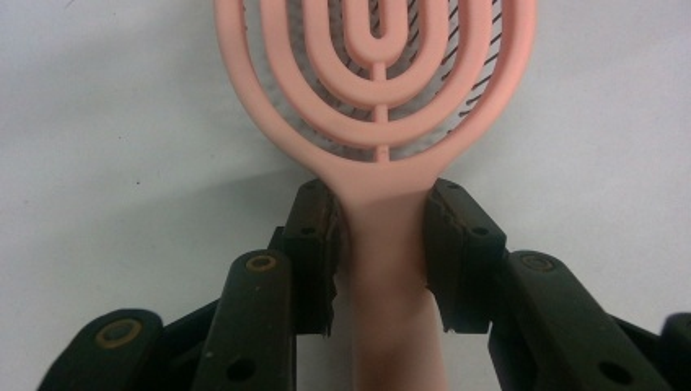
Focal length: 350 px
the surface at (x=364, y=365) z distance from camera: 87 mm
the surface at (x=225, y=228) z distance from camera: 114 mm
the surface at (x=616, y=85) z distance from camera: 115 mm
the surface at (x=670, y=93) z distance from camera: 116 mm
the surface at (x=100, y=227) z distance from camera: 114 mm
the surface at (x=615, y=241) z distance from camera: 117 mm
